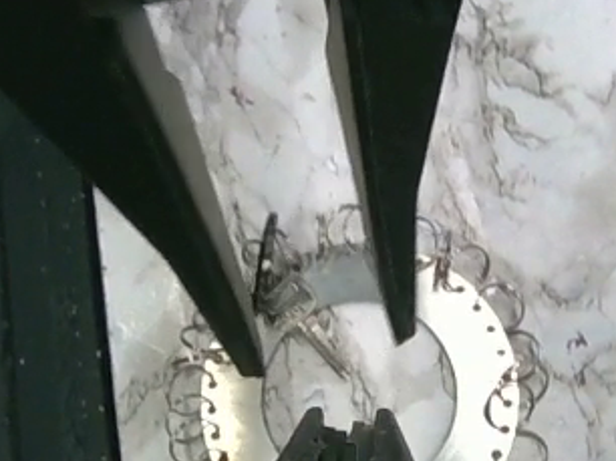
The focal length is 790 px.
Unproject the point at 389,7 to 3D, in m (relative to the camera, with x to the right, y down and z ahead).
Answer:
(0.012, -0.031, 0.113)

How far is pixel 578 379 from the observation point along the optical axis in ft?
1.095

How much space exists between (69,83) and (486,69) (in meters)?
0.306

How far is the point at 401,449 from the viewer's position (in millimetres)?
113

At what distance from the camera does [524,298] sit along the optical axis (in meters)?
0.349

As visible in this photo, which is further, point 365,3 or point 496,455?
point 496,455

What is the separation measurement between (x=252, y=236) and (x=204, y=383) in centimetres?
7.2

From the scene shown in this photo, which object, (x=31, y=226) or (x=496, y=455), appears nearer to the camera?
(x=496, y=455)

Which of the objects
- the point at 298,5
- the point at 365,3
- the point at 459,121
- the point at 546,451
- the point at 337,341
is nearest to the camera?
the point at 365,3

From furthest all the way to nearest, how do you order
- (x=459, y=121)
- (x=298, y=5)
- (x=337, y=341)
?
1. (x=298, y=5)
2. (x=459, y=121)
3. (x=337, y=341)

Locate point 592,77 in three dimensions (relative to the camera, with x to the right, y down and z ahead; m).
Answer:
(0.139, -0.074, 0.381)

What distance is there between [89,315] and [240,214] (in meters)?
0.083

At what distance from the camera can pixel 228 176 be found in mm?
387

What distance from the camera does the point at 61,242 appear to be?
0.387 meters

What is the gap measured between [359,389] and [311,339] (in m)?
0.032

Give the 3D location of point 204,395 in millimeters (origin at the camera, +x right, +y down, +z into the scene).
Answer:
(-46, 74, 353)

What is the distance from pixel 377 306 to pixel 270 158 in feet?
0.294

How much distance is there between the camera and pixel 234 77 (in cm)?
40.4

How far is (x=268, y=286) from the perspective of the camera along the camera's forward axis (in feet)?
1.200

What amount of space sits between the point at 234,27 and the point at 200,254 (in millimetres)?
294

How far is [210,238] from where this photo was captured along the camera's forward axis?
14.0cm

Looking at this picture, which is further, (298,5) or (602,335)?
(298,5)

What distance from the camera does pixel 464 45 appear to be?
0.395 meters
